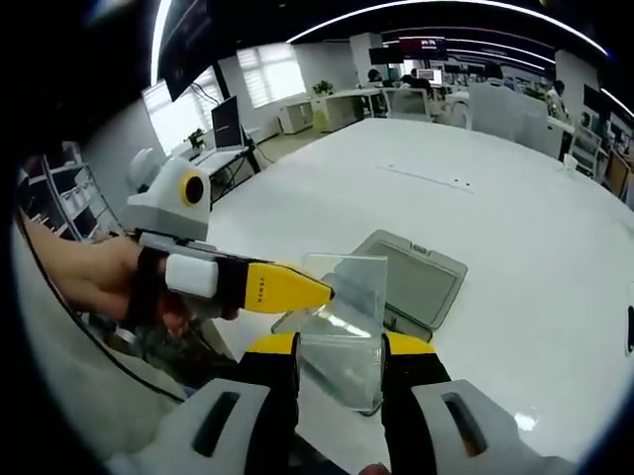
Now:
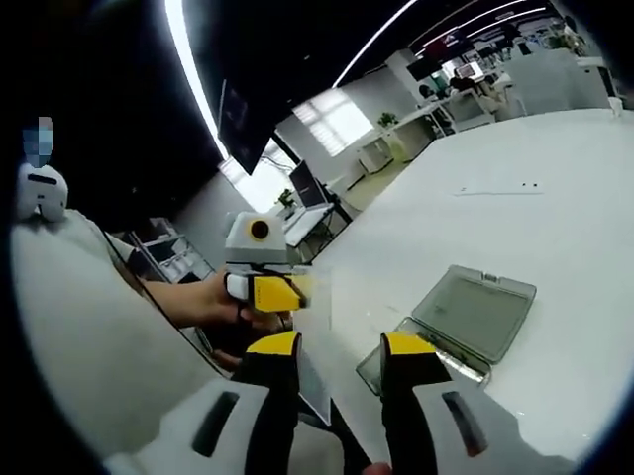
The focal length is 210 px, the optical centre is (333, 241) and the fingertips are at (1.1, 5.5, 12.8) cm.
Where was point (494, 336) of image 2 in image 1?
[426, 305]
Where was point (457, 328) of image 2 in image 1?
[387, 291]
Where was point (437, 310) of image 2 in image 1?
[361, 270]
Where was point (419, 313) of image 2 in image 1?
[342, 270]
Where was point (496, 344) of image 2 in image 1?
[429, 313]
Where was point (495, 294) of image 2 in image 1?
[423, 265]
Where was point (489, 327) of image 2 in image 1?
[419, 295]
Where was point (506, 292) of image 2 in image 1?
[434, 266]
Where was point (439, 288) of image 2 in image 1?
[362, 249]
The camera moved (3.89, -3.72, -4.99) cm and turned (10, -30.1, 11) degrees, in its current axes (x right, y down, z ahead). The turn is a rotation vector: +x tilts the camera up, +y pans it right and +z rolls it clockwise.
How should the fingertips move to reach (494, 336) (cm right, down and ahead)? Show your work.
In image 1: (426, 305)
Lens distortion: too large to triangulate
Estimated depth ~ 18.3 cm
Right of the camera ~ 20.1 cm
Down from the camera ~ 12.0 cm
Offset = (right, down, depth) - fingertips = (20.1, 12.0, 18.3) - (1.1, 5.5, 12.8) = (19.0, 6.5, 5.5) cm
If I closed now, would that point be between the fingertips? no
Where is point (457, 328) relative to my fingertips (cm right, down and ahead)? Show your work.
In image 1: (387, 291)
Lens distortion: too large to triangulate
Estimated depth ~ 23.5 cm
Right of the camera ~ 17.0 cm
Down from the camera ~ 12.0 cm
Offset = (right, down, depth) - fingertips = (17.0, 12.0, 23.5) - (1.1, 5.5, 12.8) = (15.9, 6.5, 10.7) cm
If I closed now, would that point be between the fingertips? no
